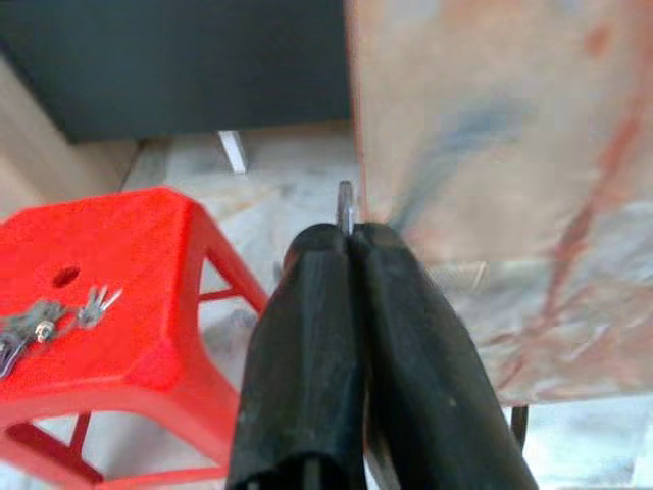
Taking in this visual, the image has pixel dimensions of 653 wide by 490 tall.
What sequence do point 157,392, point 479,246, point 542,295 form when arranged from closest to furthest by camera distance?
point 479,246 < point 542,295 < point 157,392

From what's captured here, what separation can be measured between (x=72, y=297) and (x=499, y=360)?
0.448 metres

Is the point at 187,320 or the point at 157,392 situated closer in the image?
the point at 157,392

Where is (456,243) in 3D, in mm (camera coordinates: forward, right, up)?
(282, 89, -1)

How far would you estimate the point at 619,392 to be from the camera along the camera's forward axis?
0.494 metres

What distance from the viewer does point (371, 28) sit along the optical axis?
18.1cm

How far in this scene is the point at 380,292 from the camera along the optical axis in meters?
0.066

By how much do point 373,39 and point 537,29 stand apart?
0.074 m

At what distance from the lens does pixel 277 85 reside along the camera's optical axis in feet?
2.881

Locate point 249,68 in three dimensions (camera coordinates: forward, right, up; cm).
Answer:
(85.5, -16.1, 36.1)

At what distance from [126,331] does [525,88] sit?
38.9 cm

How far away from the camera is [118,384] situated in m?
0.372

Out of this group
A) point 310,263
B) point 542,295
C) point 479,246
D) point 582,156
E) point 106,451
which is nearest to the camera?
point 310,263

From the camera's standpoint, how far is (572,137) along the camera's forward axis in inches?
8.96

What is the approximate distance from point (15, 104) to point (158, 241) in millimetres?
683

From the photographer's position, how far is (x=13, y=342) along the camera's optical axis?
403 mm

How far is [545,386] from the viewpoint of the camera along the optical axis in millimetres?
468

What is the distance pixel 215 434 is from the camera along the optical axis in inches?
18.91

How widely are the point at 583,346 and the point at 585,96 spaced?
0.948 feet

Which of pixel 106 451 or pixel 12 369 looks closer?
pixel 12 369

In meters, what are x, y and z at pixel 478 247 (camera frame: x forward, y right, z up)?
(0.287, 0.106, -0.004)

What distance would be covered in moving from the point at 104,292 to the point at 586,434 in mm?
808

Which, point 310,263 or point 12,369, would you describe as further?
point 12,369
